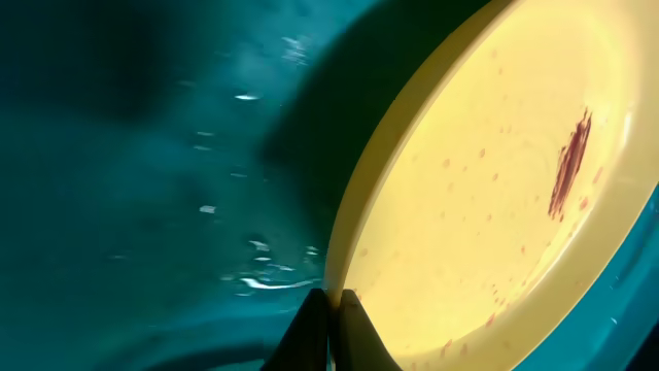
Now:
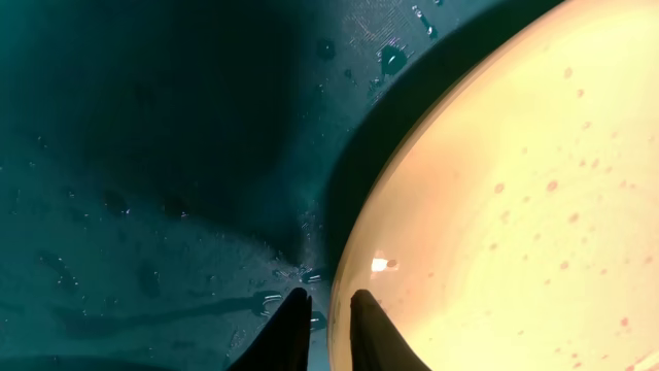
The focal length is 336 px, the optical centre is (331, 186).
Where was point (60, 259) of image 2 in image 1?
[265, 239]
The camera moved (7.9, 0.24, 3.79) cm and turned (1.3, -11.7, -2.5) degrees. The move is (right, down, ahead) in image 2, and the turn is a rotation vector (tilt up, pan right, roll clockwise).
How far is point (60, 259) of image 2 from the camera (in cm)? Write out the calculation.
In image 1: (265, 239)
Lens distortion: small
With the camera's turn undone = (265, 239) rotated by (-1.3, 11.7, 2.5) degrees = (332, 244)
Disparity in x = 332 - 60 = 272 px
Pixels from centre = 332 - 331 = 1 px
Depth = (focal length * move right - pixels from centre * move ahead) / disparity = (336 * 7.9 - 1 * 3.79) / 272 = (2654.4 - 3.79) / 272 = 2650.61 / 272 = 9.7 cm
